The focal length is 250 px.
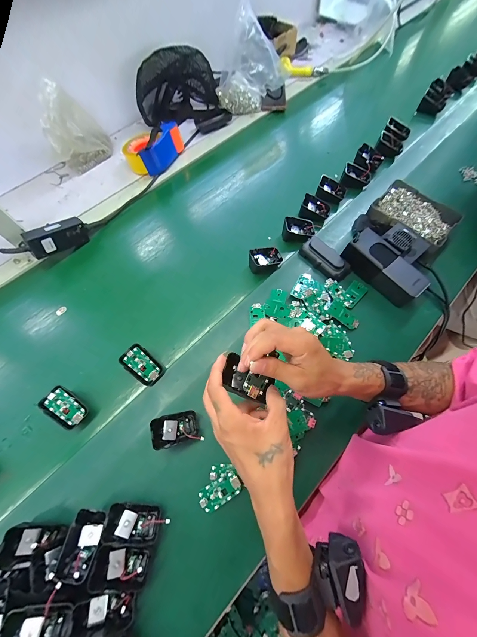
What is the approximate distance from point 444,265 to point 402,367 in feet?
1.00

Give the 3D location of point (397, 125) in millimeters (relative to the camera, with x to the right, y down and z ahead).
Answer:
(432, -521, 679)

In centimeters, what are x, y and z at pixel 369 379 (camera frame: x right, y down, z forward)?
(16.3, 7.6, 31.2)

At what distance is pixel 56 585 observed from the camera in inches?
11.65

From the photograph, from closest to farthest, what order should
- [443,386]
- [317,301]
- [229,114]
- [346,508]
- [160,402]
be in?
[346,508] → [443,386] → [160,402] → [317,301] → [229,114]

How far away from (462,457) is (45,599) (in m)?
0.47

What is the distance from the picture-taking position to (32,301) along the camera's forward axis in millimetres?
576

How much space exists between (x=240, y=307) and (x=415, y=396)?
309mm

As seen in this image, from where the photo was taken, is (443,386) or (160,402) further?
(160,402)

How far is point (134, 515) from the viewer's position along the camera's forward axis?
0.35m

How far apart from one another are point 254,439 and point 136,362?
26.9 centimetres

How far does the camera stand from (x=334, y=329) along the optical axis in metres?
0.47

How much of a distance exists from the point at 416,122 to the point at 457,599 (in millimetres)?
1017

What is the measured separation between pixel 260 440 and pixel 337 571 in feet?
0.43

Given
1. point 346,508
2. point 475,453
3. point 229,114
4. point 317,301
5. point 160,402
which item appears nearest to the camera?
point 475,453

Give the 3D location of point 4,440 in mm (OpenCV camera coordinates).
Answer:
(-390, 203, 418)

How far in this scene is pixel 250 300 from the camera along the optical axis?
49.6 centimetres

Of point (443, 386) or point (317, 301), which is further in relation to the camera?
point (317, 301)

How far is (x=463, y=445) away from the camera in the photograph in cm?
22.0

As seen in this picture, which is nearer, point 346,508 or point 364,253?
point 346,508

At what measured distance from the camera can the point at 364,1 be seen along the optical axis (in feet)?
3.03

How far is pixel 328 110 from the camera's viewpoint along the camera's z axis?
90.5cm

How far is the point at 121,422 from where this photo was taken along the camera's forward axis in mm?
408
